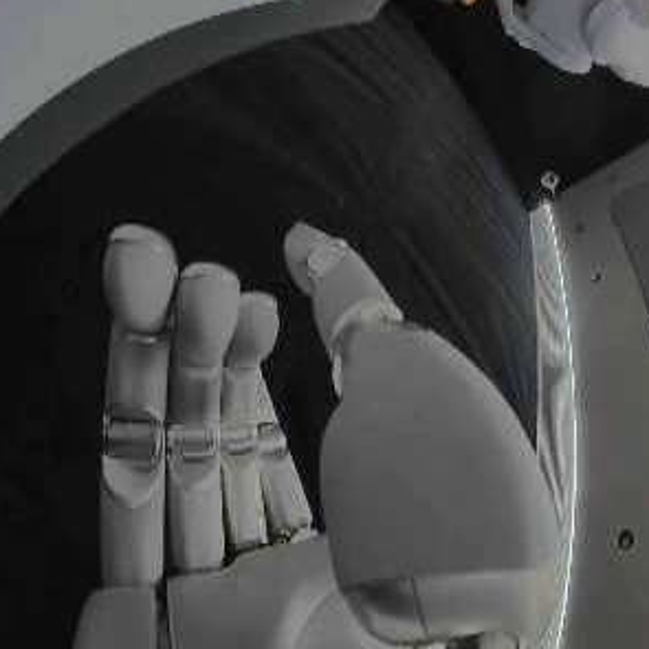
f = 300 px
The surface at (x=546, y=249) — depth? In feet, please. -> 7.4 feet
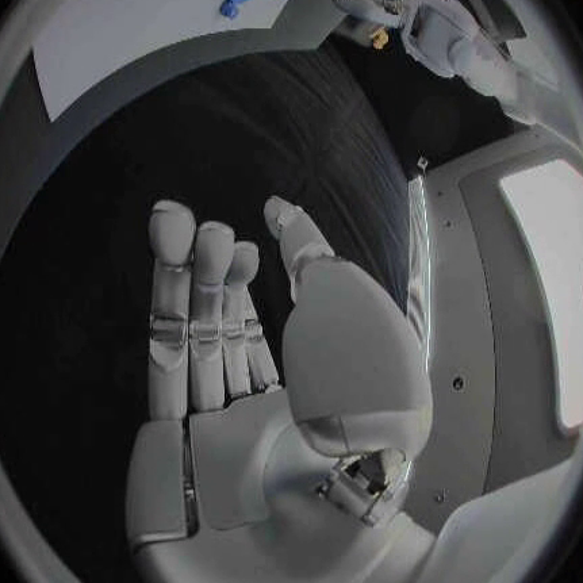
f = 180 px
The surface at (x=399, y=137) — depth? In feet, please. -> 7.2 feet
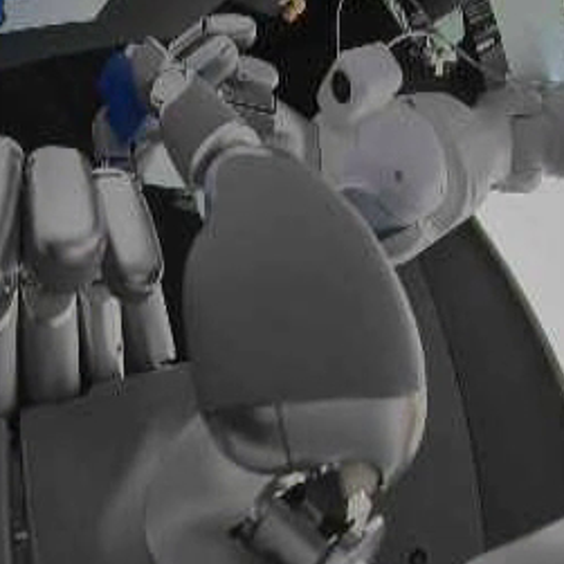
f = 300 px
The surface at (x=23, y=48) — depth? In feet, please. -> 0.6 feet
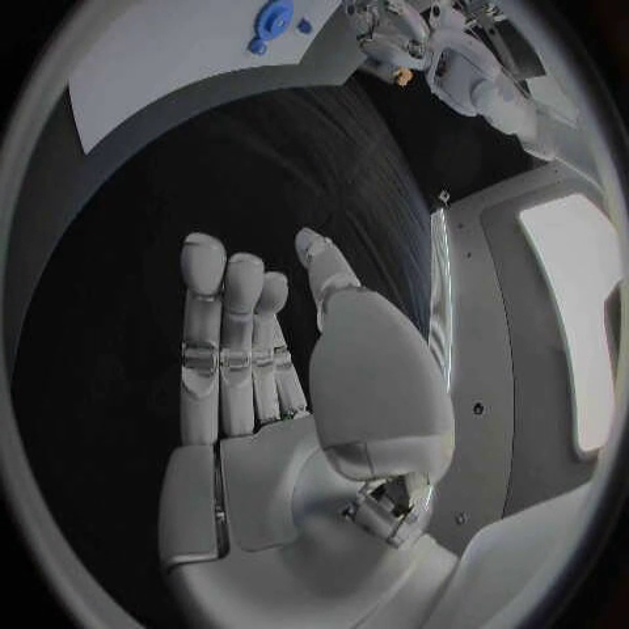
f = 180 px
The surface at (x=320, y=117) — depth? In feet, please. -> 3.2 feet
